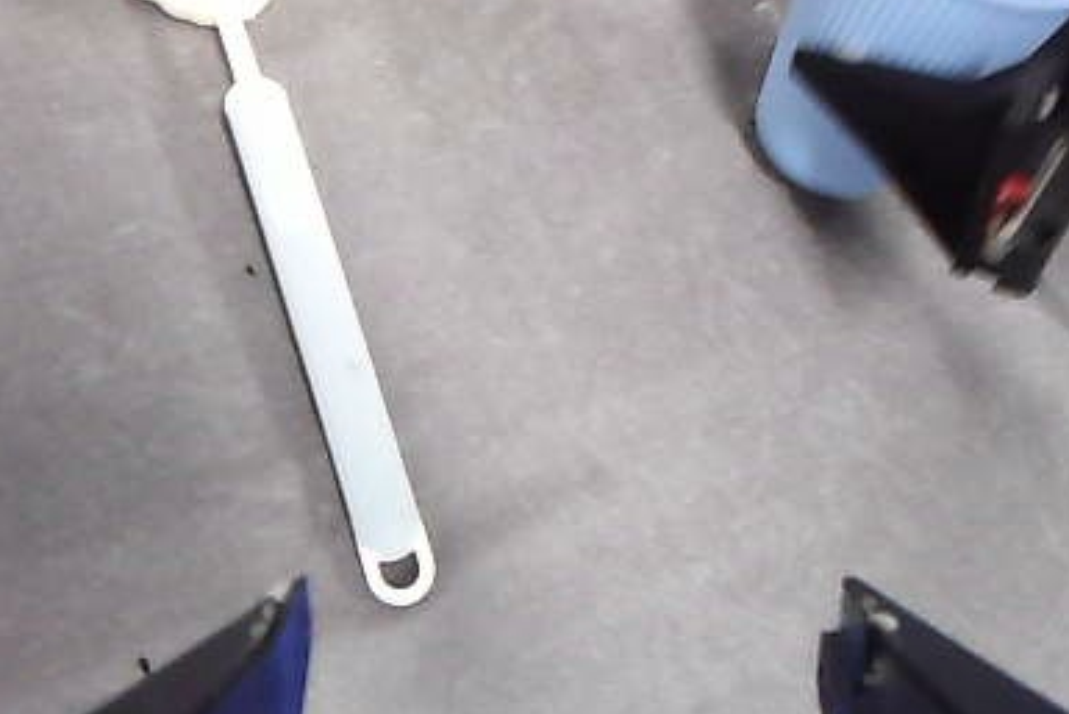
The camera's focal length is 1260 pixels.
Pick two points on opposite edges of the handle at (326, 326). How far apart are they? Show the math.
True span: about 16.9 cm
Endpoints: (251, 78), (411, 605)
Apparent span = sqrt((411 - 251)^2 + (605 - 78)^2) = 551 px
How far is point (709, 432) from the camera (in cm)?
39.9
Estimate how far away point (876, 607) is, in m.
0.12
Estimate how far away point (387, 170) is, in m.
0.41
